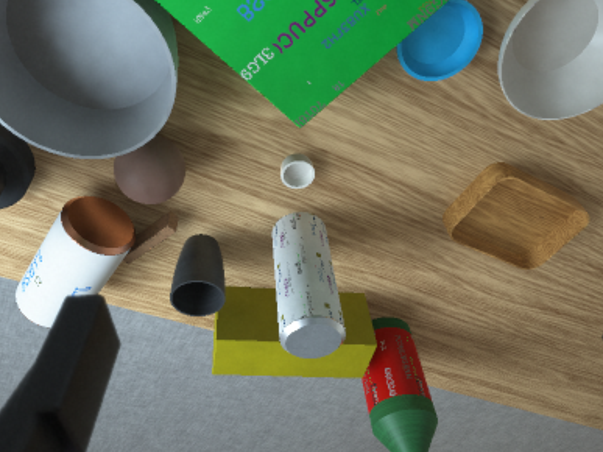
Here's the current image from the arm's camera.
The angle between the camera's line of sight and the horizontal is 48°.
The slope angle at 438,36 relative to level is 0°.
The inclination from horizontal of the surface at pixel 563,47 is 0°.
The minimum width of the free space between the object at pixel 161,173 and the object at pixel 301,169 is 8.2 cm.
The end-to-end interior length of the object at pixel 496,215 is 12.0 cm.
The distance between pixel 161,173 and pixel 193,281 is 10.6 cm.
